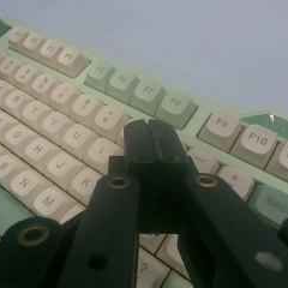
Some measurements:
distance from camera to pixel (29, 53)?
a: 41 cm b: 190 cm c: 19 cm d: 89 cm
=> c
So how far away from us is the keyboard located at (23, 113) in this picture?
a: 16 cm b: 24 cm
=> a
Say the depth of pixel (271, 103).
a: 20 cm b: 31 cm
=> a
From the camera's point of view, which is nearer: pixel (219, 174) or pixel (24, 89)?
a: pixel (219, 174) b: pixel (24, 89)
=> a
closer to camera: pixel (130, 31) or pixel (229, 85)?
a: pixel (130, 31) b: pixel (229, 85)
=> b
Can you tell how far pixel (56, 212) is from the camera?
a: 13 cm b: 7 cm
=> a
